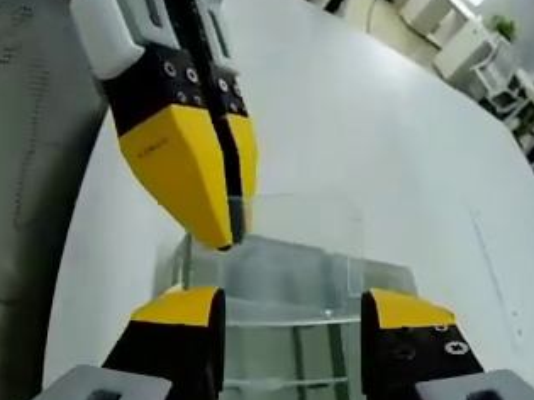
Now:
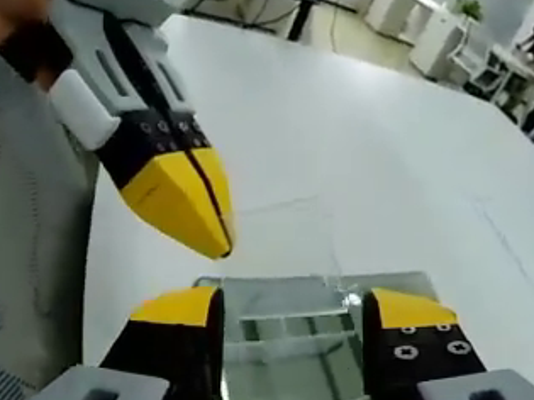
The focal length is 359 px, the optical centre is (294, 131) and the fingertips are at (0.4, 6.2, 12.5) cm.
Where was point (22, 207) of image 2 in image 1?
[24, 118]
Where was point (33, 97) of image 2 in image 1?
[60, 9]
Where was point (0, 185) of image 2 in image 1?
[7, 90]
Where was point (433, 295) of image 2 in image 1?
[417, 293]
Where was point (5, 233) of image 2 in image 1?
[1, 140]
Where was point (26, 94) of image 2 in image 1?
[54, 2]
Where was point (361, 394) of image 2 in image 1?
[327, 375]
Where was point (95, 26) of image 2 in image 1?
out of view
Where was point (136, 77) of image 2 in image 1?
[178, 14]
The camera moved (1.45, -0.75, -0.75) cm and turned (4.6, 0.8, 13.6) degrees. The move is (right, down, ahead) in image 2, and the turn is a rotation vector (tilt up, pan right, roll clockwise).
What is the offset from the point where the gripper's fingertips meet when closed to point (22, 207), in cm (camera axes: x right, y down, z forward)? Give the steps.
In image 1: (24, 118)
Lens distortion: too large to triangulate
Estimated depth ≈ 20.6 cm
Right of the camera ≈ -20.1 cm
Down from the camera ≈ 5.6 cm
Offset = (right, down, depth) − fingertips = (-20.1, 5.6, 20.6) − (0.4, 6.2, 12.5) = (-20.5, -0.6, 8.1) cm
Between the fingers? no
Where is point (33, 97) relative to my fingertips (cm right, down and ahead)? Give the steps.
In image 1: (60, 9)
Lens distortion: too large to triangulate
Estimated depth ≈ 22.3 cm
Right of the camera ≈ -20.1 cm
Down from the camera ≈ -2.6 cm
Offset = (right, down, depth) − fingertips = (-20.1, -2.6, 22.3) − (0.4, 6.2, 12.5) = (-20.5, -8.8, 9.8) cm
Between the fingers? no
